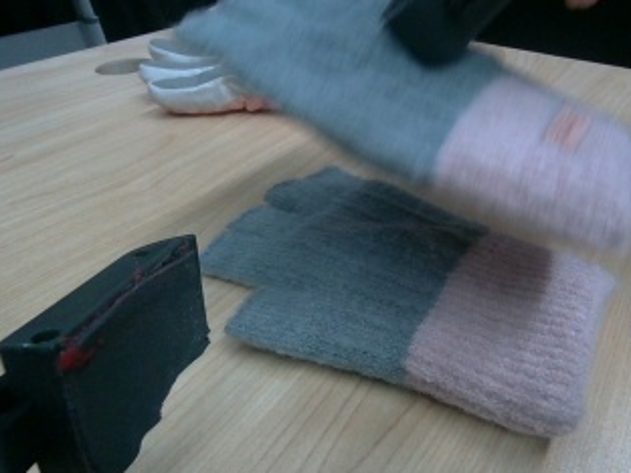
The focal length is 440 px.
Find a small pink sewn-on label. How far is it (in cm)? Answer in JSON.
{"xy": [567, 130], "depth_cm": 13.5}
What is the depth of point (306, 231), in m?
0.196
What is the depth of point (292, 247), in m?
0.189
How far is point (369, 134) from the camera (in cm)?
12.8
